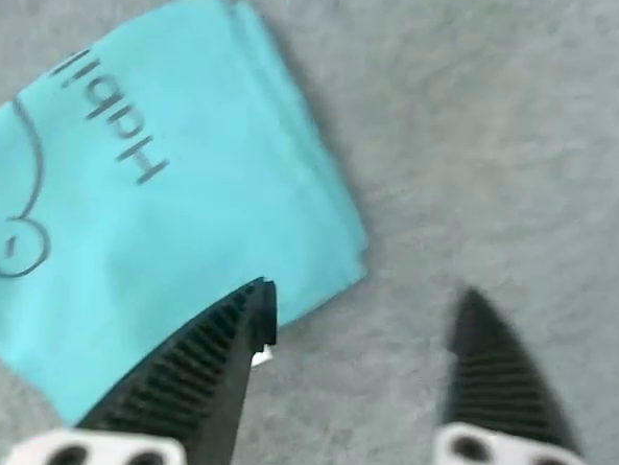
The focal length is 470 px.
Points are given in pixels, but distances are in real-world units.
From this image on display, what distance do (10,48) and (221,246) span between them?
0.429 ft

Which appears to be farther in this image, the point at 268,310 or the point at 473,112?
the point at 473,112

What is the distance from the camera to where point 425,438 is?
25.0 cm

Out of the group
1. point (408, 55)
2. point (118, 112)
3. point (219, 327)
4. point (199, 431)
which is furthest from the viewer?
point (408, 55)

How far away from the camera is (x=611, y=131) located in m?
0.259

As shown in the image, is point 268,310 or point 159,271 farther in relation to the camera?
point 159,271

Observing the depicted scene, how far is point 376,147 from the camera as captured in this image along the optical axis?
24.1cm

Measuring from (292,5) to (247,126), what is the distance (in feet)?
0.230

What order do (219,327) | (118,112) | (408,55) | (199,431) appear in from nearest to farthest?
(199,431) < (219,327) < (118,112) < (408,55)

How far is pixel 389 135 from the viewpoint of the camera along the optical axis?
0.242 meters

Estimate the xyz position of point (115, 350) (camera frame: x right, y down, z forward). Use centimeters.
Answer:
(-8.2, 5.0, 20.2)

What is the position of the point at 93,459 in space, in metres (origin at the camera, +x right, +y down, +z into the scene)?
(-0.032, 0.034, 0.071)

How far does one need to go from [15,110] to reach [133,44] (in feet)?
0.180

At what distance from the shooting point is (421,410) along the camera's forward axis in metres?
0.249

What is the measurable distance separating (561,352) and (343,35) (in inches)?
8.03

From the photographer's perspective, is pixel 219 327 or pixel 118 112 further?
pixel 118 112

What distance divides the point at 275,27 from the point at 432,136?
9.6 centimetres

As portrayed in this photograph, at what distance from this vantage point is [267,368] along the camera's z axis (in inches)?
9.29

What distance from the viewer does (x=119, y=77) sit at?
0.659 feet

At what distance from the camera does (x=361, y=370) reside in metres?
0.244

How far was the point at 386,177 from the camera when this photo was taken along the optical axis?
0.242m

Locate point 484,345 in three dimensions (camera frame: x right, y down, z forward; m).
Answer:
(0.038, 0.025, 0.104)
